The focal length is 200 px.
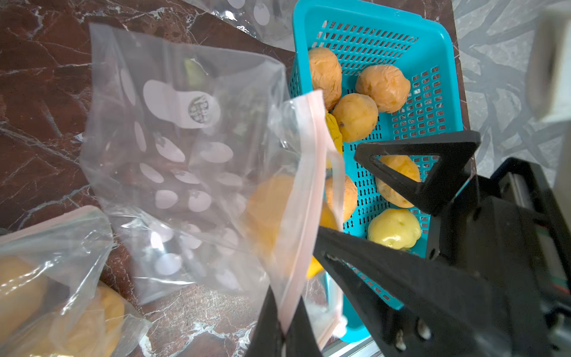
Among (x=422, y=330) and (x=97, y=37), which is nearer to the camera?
(x=422, y=330)

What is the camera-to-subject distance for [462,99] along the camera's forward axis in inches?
18.96

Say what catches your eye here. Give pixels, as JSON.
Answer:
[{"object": "clear zipper bag", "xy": [191, 148]}]

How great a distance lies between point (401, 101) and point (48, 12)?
0.454m

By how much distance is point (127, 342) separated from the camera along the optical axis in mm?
206

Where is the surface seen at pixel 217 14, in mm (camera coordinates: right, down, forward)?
(-88, -202, 263)

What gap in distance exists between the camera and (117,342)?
19.4 cm

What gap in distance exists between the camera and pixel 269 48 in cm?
30.1

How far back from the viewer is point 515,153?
1.559 ft

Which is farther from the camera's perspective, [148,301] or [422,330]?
[148,301]

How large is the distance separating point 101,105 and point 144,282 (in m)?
0.194

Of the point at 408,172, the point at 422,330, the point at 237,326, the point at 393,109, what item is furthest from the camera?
the point at 393,109

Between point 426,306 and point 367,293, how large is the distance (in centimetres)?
4.2

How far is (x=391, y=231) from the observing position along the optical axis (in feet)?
1.039

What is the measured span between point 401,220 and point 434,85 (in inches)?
8.08

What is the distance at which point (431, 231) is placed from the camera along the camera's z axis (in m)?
0.154

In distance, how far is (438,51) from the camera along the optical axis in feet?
0.983

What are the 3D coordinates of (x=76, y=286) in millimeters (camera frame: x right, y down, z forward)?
(-132, 65, 126)
